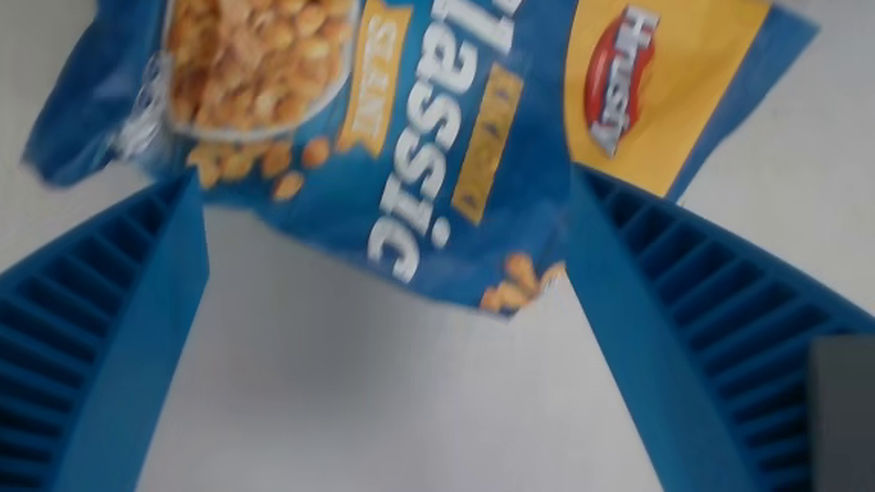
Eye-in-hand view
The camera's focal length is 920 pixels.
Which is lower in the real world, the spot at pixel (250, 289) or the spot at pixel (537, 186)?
spot at pixel (250, 289)
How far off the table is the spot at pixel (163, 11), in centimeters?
4.0
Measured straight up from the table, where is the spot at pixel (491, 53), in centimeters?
2.0
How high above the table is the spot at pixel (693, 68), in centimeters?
3.3
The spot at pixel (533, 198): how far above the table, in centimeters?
2.9
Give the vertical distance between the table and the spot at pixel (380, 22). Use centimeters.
1.6
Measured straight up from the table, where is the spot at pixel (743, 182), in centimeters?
0.0
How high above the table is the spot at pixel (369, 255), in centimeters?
1.9
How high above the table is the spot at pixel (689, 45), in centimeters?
3.1
